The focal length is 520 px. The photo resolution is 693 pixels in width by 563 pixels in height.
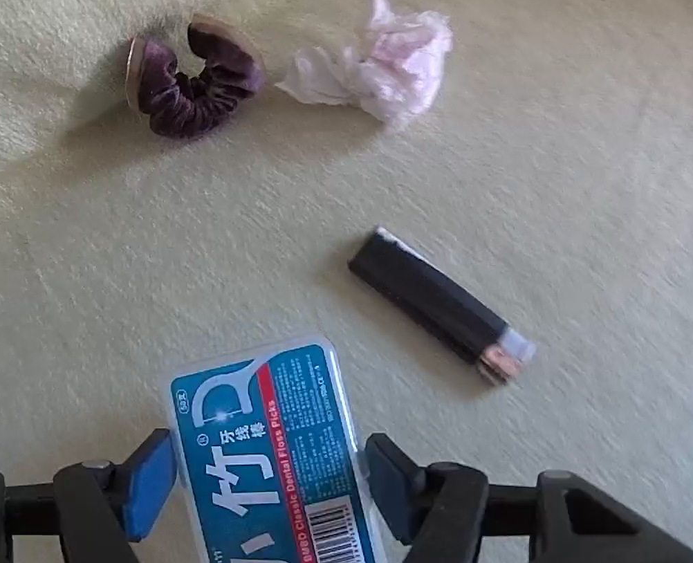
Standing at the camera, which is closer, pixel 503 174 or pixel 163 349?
pixel 163 349

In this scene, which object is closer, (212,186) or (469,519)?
(469,519)

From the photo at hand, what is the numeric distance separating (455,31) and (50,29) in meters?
0.21

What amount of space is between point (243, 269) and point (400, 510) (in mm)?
136

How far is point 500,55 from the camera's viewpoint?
25.7cm

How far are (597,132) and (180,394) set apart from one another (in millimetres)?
237

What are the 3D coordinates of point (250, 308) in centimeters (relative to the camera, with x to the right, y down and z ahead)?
(-4.0, 1.1, 21.0)

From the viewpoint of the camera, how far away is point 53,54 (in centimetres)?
16.8

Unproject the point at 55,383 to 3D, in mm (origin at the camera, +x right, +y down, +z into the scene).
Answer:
(-129, 45, 200)

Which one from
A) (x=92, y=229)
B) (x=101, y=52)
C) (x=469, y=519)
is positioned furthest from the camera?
(x=92, y=229)

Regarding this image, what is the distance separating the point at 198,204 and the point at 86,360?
87 millimetres

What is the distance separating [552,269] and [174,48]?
20.2cm

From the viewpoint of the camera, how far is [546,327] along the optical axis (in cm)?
20.8

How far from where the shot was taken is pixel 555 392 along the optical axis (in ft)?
0.65

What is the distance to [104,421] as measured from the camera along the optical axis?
0.637ft

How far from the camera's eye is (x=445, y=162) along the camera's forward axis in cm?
23.2

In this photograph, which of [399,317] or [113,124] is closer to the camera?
[399,317]

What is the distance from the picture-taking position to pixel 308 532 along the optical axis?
0.404 feet

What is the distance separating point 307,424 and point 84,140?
200 millimetres

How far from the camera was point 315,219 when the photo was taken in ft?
0.73

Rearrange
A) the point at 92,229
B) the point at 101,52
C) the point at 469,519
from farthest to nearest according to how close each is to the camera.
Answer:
1. the point at 92,229
2. the point at 101,52
3. the point at 469,519

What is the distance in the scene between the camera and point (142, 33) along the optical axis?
20.2 centimetres

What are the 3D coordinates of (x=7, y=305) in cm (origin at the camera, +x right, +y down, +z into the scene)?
(-16.4, 1.0, 21.2)
